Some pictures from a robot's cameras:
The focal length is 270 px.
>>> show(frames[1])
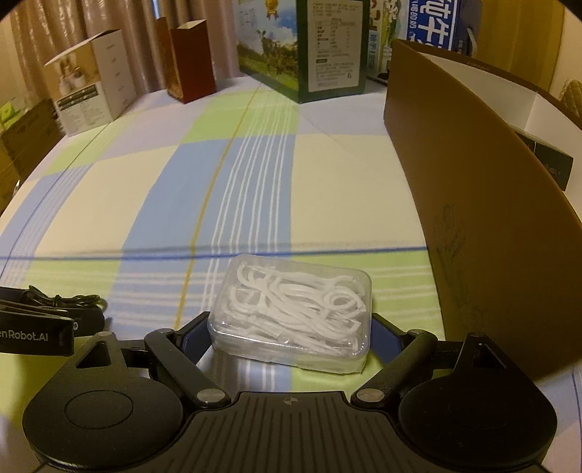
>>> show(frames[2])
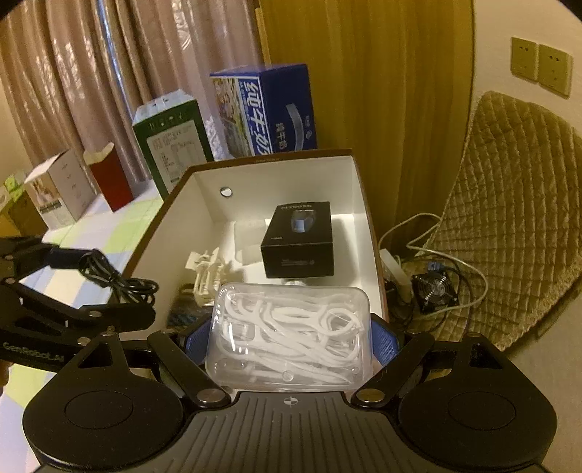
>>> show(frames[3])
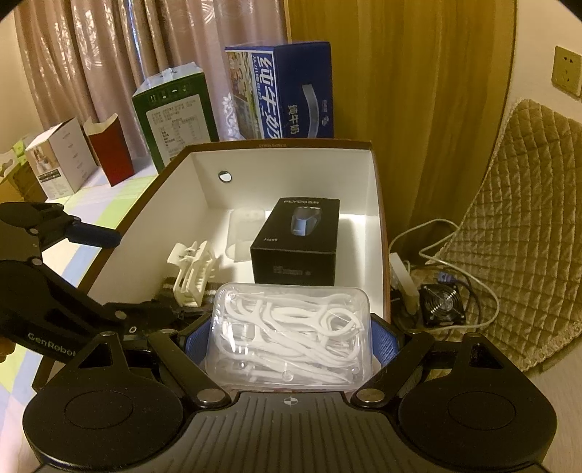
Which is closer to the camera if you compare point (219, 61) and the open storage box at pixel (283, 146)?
The open storage box at pixel (283, 146)
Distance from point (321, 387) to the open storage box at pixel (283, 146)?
27.7 cm
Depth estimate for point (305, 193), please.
35.5 cm
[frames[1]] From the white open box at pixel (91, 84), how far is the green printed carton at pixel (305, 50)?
38.2 cm
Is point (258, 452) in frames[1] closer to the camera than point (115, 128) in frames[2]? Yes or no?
Yes
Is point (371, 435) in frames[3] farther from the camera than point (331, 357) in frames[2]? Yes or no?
No
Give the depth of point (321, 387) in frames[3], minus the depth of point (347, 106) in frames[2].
-43.4 cm
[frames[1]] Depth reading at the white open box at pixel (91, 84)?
32.0 cm
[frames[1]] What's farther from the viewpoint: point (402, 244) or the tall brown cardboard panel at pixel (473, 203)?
Point (402, 244)
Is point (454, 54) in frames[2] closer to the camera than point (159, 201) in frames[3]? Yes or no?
No
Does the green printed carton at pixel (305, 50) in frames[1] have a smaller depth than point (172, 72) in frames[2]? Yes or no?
Yes
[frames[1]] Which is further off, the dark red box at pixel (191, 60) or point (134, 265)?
The dark red box at pixel (191, 60)
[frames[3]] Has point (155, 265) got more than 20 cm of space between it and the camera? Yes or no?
Yes
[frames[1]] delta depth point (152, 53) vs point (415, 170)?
71.1 cm
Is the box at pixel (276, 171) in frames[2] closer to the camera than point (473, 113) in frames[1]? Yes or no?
No
